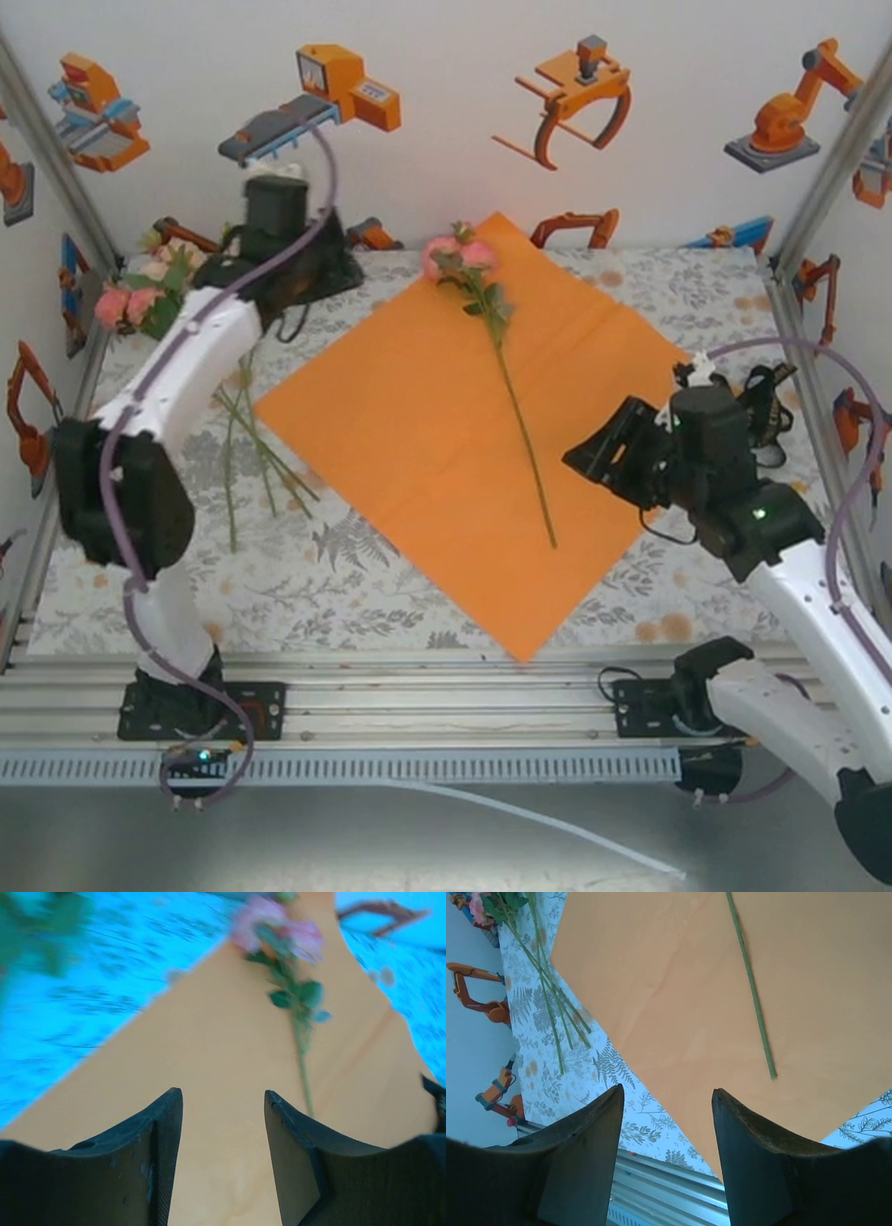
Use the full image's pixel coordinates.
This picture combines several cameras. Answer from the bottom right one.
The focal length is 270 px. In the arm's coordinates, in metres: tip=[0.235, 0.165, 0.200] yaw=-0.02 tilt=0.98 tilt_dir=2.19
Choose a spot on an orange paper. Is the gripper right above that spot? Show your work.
Orange paper: at (669, 995)
Going straight down, the gripper lands at: (785, 1058)
Offset right in the image ≈ -0.158 m
Offset up in the image ≈ 0.072 m
Image right, in the arm's axes = (cos(yaw), sin(yaw)) = (cos(-0.02), sin(-0.02)) = (1.000, -0.020)
Image up, in the arm's axes = (-sin(yaw), cos(yaw)) = (0.020, 1.000)
Move = offset right · image right + offset up · image up = -0.158 · (1.000, -0.020) + 0.072 · (0.020, 1.000) = (-0.157, 0.075) m
Goal = tip + move = (0.235, 0.165) + (-0.157, 0.075) = (0.078, 0.240) m
Length of the move = √((-0.157)² + 0.075²) = 0.174 m
Lined up (within 0.02 m)? 0.174 ≥ 0.02, so no
